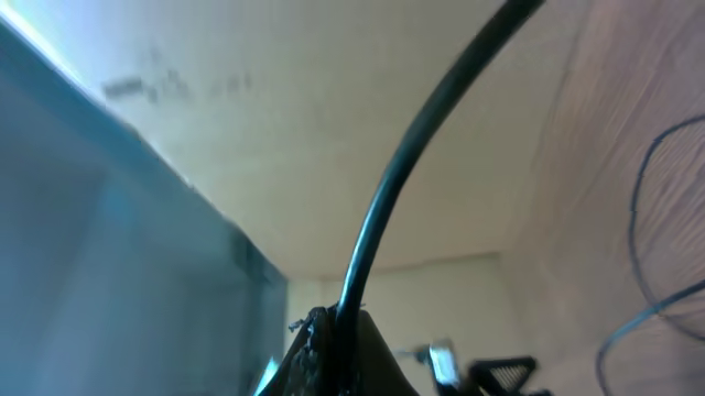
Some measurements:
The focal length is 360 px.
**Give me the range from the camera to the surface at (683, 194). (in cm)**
Its depth is about 39.4cm.

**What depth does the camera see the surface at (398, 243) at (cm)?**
It's 103.4cm away.

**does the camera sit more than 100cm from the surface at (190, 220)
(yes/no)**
yes

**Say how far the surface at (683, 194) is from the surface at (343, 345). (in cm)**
Close to 49.2cm.

